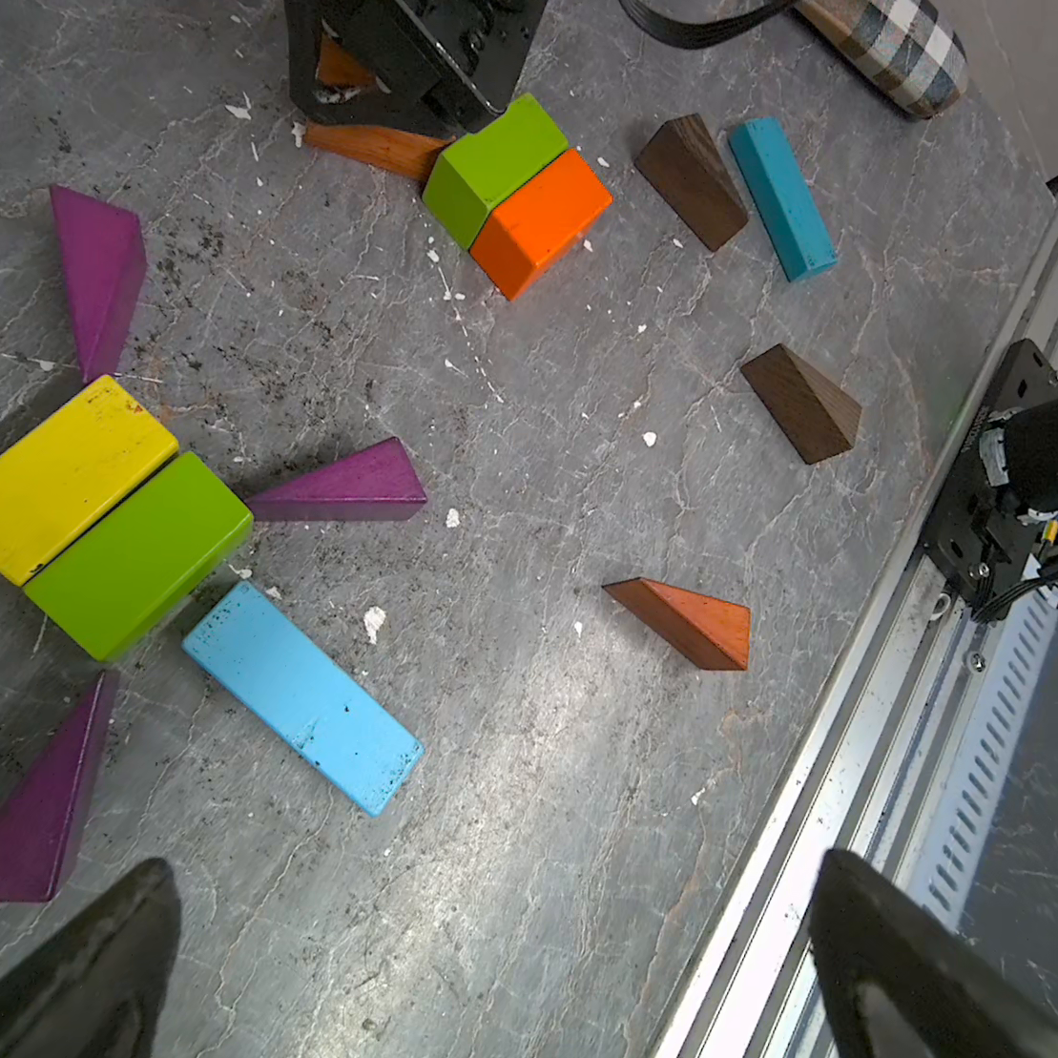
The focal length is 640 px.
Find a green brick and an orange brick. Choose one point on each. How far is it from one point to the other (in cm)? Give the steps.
Green brick: pixel (170, 532), depth ≈ 19.8 cm
Orange brick: pixel (551, 211), depth ≈ 27.9 cm
Offset across the image ≈ 18.2 cm
Depth offset = 27.9 − 19.8 = 8.1 cm
Total distance = √(offset across the image² + depth offset²) = √(18.2² + 8.1²) = 19.9 cm
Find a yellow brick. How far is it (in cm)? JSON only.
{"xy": [100, 446], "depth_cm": 19.5}
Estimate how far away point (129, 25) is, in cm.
25.2
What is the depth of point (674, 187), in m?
0.34
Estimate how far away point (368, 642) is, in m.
0.24
